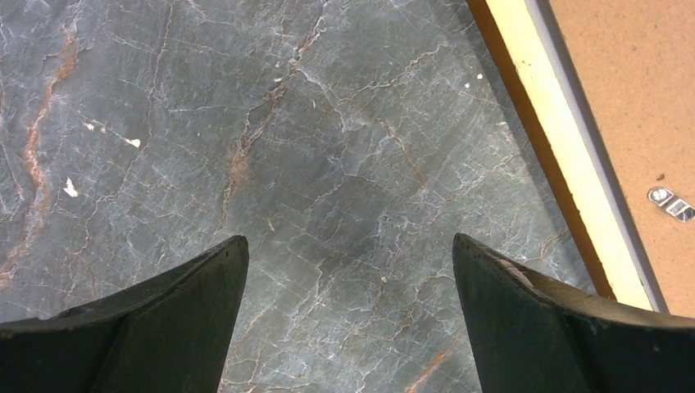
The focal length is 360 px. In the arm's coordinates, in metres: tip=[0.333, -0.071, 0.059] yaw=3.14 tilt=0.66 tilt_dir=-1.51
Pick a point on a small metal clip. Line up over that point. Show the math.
Small metal clip: pixel (670, 202)
Where the gripper would land: (353, 211)
Error right in the picture ≈ 0.165 m
Error up in the picture ≈ 0.006 m
Picture right, in the arm's axes = (cos(yaw), sin(yaw)) = (cos(3.14), sin(3.14)) = (-1.000, 0.002)
Picture up, in the arm's axes = (-sin(yaw), cos(yaw)) = (-0.002, -1.000)
Move = error right * picture right + error up * picture up = 0.165 * (-1.000, 0.002) + 0.006 * (-0.002, -1.000) = (-0.165, -0.006) m
Target = tip + move = (0.333, -0.071) + (-0.165, -0.006) = (0.168, -0.077) m
Length of the move = sqrt((-0.165)^2 + (-0.006)^2) = 0.165 m
Already lined up (within 0.02 m)? 0.165 >= 0.02, so no
